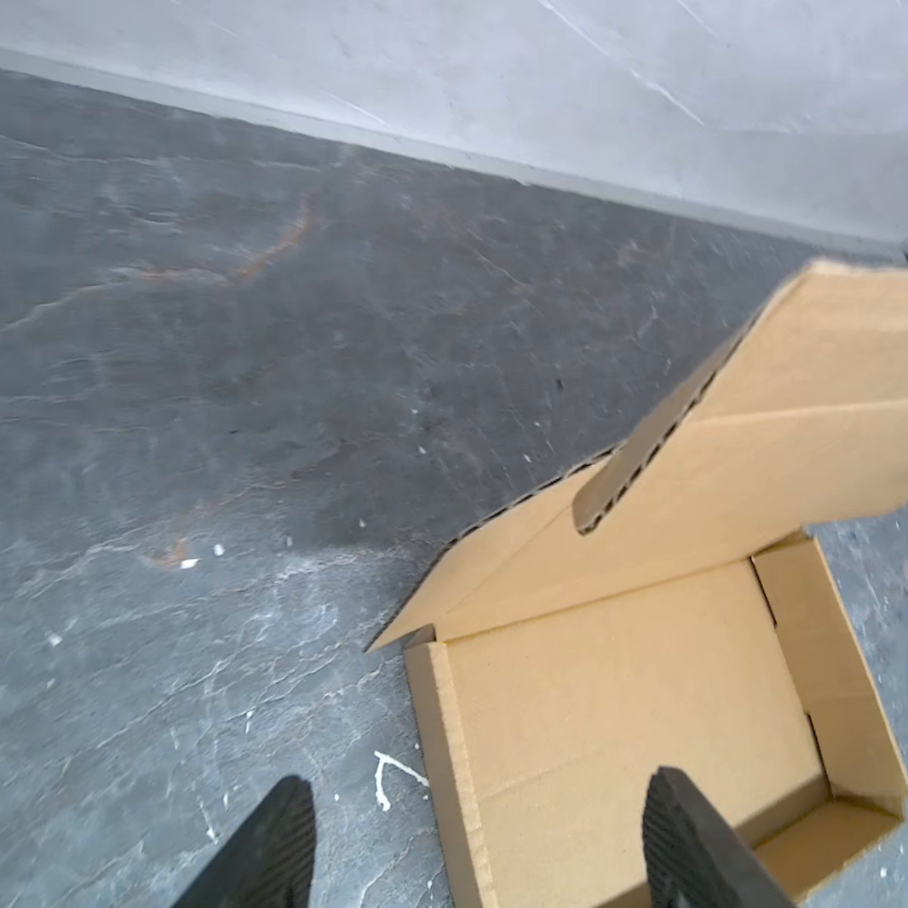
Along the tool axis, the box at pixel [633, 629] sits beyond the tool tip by 0.23 meters.
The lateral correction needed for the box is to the right.
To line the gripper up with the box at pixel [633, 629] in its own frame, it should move 0.10 meters to the right and 0.15 meters down.
